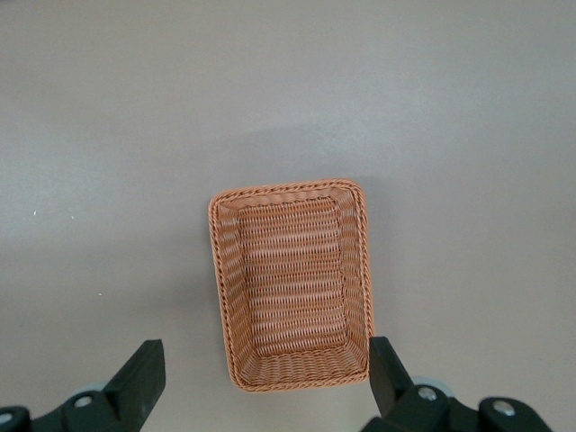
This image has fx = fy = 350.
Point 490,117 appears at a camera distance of 57.2 centimetres.
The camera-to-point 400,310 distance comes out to 61.7 centimetres.
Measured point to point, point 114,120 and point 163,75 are 11.2 centimetres apart.
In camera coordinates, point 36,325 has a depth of 62.8 centimetres.
